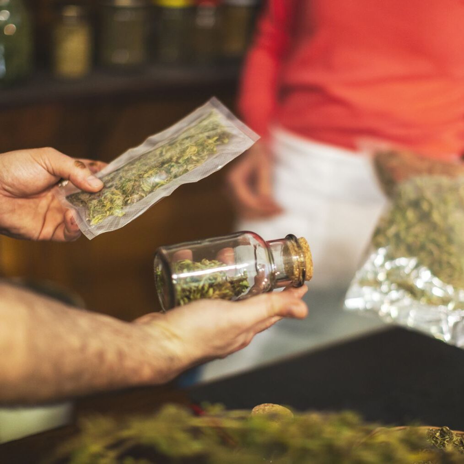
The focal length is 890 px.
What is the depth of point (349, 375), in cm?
95.4
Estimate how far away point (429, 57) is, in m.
1.15
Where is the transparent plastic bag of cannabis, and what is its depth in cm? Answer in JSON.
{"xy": [160, 167], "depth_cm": 86.0}
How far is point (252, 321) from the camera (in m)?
0.75
